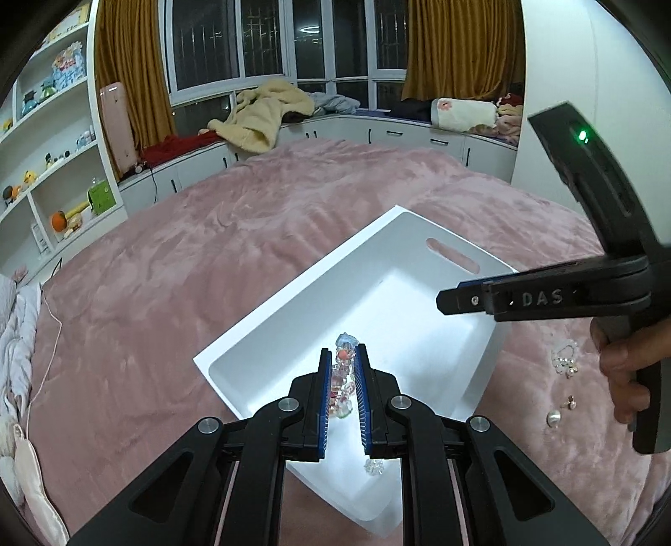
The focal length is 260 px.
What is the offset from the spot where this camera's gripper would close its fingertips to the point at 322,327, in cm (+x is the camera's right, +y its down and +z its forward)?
(-1.7, 0.8, 15.8)

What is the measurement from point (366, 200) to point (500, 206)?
380 millimetres

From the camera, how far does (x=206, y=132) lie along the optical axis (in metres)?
1.198

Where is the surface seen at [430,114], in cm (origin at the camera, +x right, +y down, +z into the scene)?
(66.3, -125.4, 144.3)

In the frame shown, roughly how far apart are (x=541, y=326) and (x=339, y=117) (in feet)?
7.097

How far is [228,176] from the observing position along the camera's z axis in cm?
82.2

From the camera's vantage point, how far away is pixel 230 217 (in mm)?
579

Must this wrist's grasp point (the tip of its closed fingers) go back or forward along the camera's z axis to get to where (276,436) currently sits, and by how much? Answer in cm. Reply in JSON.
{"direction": "back", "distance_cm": 7.0}

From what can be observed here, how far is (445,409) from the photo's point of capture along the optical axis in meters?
0.235

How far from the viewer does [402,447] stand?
6.2 centimetres

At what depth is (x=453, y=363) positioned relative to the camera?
0.277m

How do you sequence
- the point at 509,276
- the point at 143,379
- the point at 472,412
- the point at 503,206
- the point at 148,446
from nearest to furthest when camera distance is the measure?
the point at 509,276
the point at 472,412
the point at 148,446
the point at 143,379
the point at 503,206

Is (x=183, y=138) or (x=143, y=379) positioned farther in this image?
(x=183, y=138)

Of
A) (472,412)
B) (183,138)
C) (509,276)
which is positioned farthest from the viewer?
(183,138)

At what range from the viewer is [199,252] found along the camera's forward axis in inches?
18.09

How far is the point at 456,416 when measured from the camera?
149mm

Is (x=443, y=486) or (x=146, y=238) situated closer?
(x=443, y=486)

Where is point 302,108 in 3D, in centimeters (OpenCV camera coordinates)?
(-27.4, -136.6, 158.5)

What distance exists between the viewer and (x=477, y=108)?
113.1cm

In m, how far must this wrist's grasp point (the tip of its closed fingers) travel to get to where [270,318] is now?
0.093

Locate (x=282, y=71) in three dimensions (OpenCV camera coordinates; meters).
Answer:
(-0.533, -2.088, 1.762)

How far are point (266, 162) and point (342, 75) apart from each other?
7.377ft

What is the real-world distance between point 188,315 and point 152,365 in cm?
8.4

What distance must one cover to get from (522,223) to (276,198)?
633mm

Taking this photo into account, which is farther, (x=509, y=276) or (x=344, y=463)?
(x=344, y=463)

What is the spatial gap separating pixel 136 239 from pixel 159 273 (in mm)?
280

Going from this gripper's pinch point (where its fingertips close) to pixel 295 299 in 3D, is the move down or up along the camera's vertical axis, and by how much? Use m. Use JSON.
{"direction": "up", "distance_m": 0.027}
